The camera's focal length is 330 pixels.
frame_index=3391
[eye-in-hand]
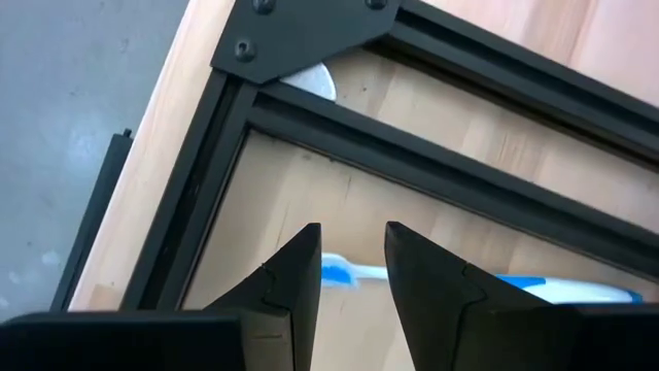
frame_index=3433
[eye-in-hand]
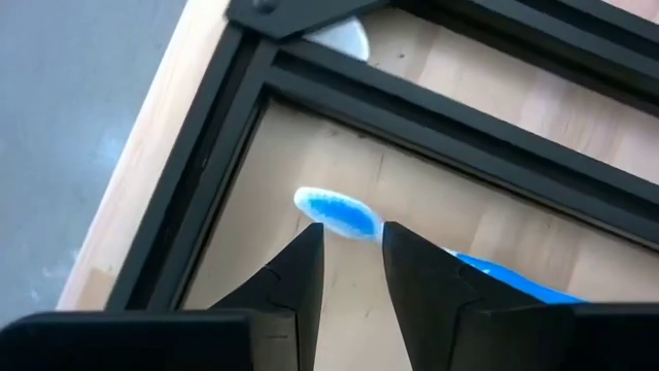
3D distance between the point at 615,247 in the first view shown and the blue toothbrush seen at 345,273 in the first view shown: 0.131 m
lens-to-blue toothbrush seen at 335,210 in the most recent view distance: 0.130 m
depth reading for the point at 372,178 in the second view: 0.136 m
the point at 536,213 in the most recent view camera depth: 0.137 m
